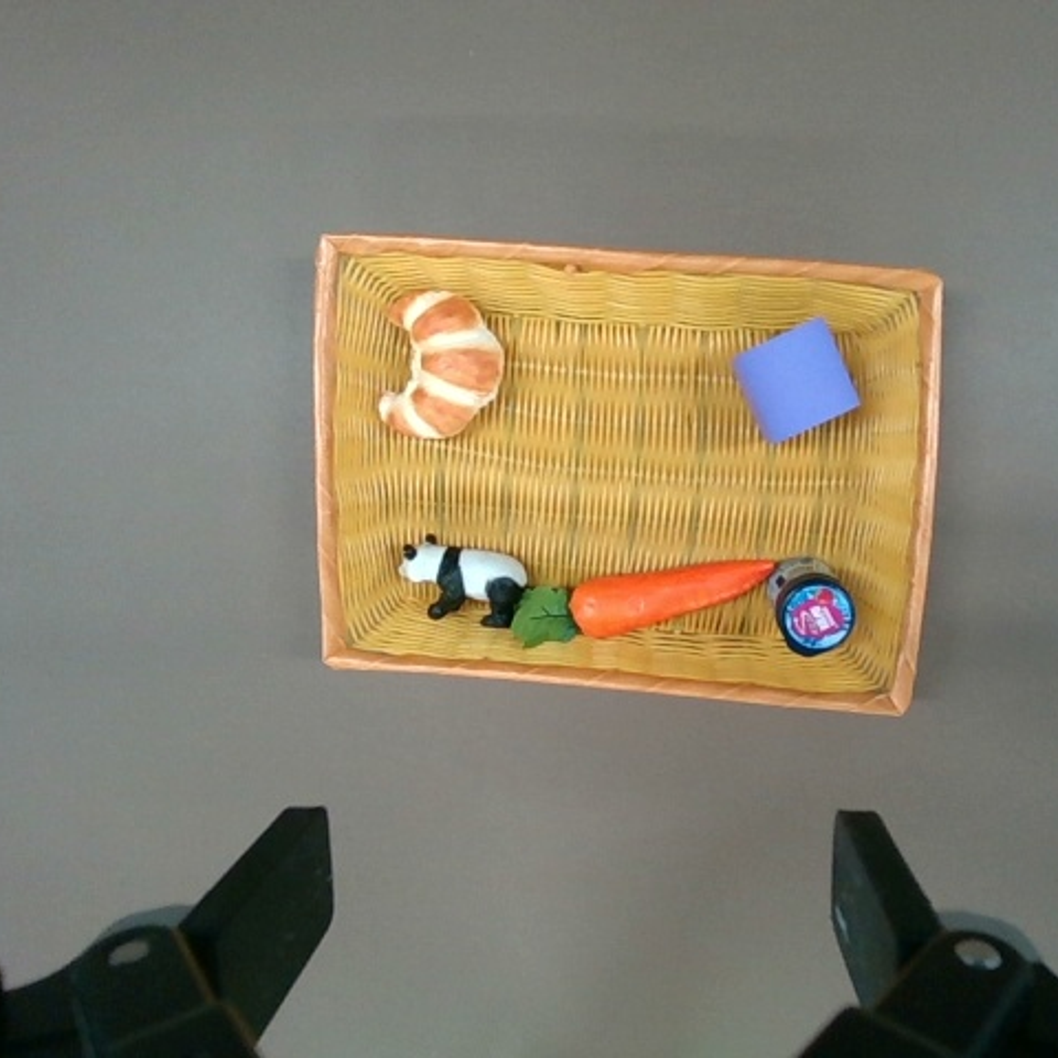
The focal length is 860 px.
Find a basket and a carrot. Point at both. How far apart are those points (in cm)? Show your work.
Basket: pixel (616, 457), depth: about 61.0 cm
Carrot: pixel (620, 605), depth: about 59.1 cm
Gap across the image: about 10.4 cm
Depth gap = 61.0 - 59.1 = 1.9 cm
Total distance = sqrt(gap across the image^2 + depth gap^2) = sqrt(10.4^2 + 1.9^2) = 10.6 cm
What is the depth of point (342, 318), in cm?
56.3
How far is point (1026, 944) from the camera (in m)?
0.643
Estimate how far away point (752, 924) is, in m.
0.651
